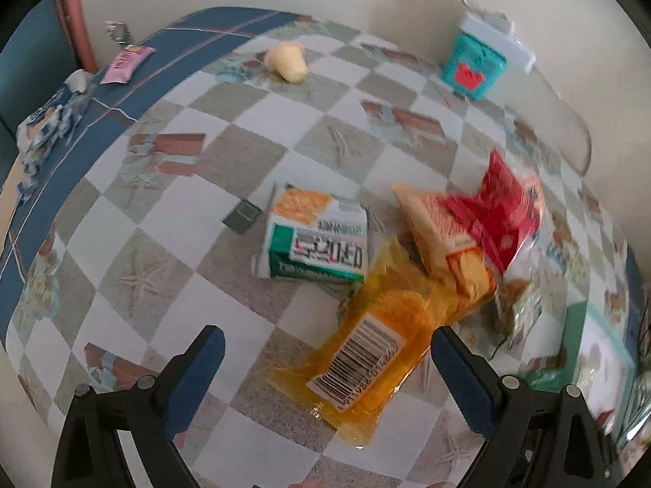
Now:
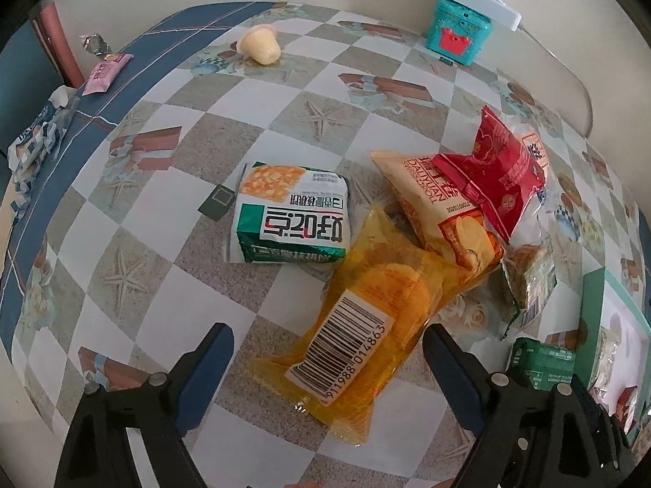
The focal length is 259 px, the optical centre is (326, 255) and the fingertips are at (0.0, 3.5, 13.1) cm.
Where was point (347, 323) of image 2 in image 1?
[367, 341]
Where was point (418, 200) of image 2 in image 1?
[430, 234]
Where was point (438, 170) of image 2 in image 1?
[448, 208]
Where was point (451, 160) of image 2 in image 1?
[461, 201]
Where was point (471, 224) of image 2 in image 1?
[473, 258]
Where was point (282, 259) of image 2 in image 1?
[304, 278]
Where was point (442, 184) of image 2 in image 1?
[452, 221]
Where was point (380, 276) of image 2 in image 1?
[396, 302]
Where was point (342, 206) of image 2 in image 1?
[363, 235]
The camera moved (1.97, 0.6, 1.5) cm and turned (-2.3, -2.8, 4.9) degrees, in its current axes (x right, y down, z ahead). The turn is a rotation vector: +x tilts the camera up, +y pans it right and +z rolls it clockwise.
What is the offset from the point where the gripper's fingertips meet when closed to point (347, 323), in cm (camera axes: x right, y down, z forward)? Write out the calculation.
Same point in image 1: (367, 341)
Lens distortion: small
With the camera's turn undone = (367, 341) rotated by (2.3, 2.8, -4.9) degrees = (386, 326)
Parallax in x = 386 − 347 = 39 px
Pixels from centre = 386 − 326 = 60 px
Depth = (focal length × move right − pixels from centre × move ahead) / parallax = (259 × 1.97 − 60 × 1.5) / 39 = (510.23 − 90) / 39 = 420.23 / 39 = 10.8 cm
Right of the camera = (x − centre x) × depth / focal length = (347 − 326) × 10.8 / 259 = 0.9 cm
Down from the camera = (y − centre y) × depth / focal length = (323 − 255) × 10.8 / 259 = 2.8 cm
From the fingertips = (right, down, depth) − fingertips = (0.9, 2.8, 10.8) − (0.0, 3.5, 13.1) = (0.9, -0.7, -2.3) cm
Between the fingers? maybe
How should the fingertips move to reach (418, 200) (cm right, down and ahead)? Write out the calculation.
Same point in image 1: (430, 234)
Lens distortion: small
With the camera's turn undone = (430, 234) rotated by (2.3, 2.8, -4.9) degrees = (443, 213)
Parallax in x = 443 − 418 = 25 px
Pixels from centre = 443 − 326 = 117 px
Depth = (focal length × move right − pixels from centre × move ahead) / parallax = (259 × 1.97 − 117 × 1.5) / 25 = (510.23 − 175.5) / 25 = 334.73 / 25 = 13.4 cm
Right of the camera ≈ 5.1 cm
Down from the camera ≈ -3.1 cm
From the fingertips = (right, down, depth) − fingertips = (5.1, -3.1, 13.4) − (0.0, 3.5, 13.1) = (5.1, -6.6, 0.3) cm
Between the fingers? no
